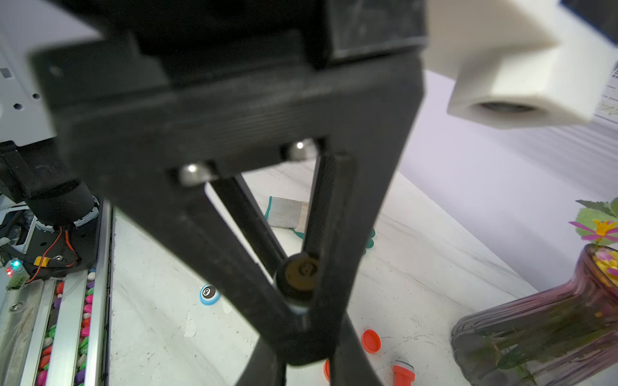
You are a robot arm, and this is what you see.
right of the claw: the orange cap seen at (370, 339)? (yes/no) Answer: yes
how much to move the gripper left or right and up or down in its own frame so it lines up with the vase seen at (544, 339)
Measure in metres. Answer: right by 0.261 m, down by 0.158 m
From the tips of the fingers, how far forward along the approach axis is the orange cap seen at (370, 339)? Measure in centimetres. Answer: ~12.6 cm
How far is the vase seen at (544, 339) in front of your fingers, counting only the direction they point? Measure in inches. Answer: ~3.3 in
